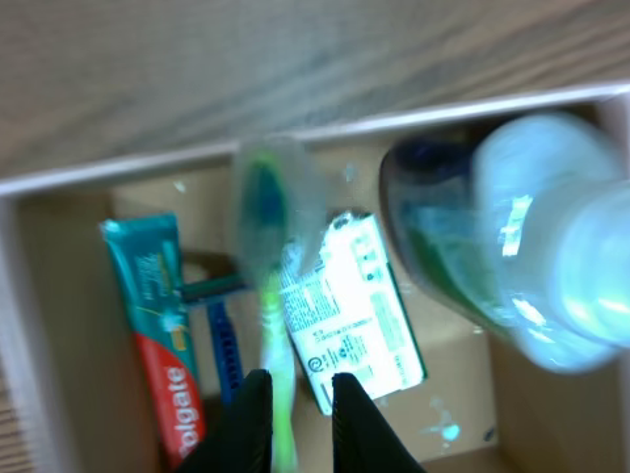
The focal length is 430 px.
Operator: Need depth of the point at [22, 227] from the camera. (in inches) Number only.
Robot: 4.6
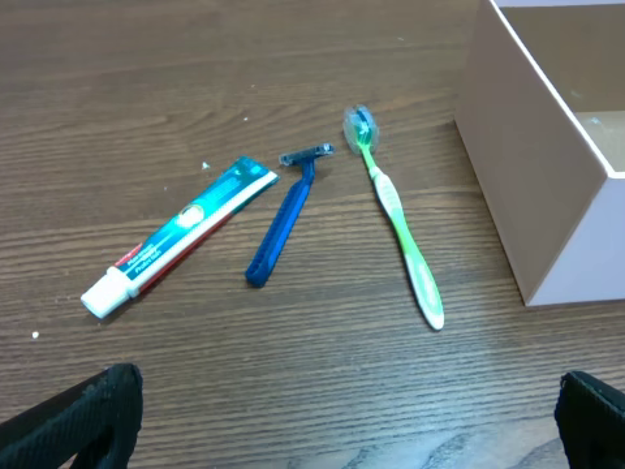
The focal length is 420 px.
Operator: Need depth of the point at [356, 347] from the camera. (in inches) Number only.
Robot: 8.9
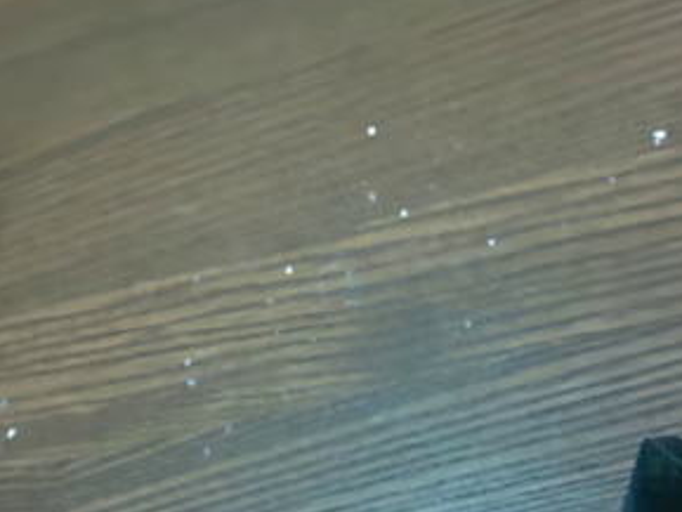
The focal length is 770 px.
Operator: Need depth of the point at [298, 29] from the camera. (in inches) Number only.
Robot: 16.2
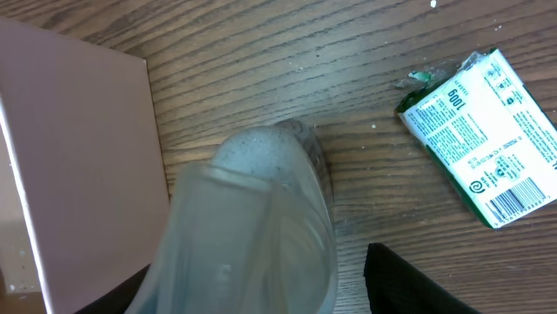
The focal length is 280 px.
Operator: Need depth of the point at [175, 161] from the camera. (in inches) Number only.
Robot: 8.5
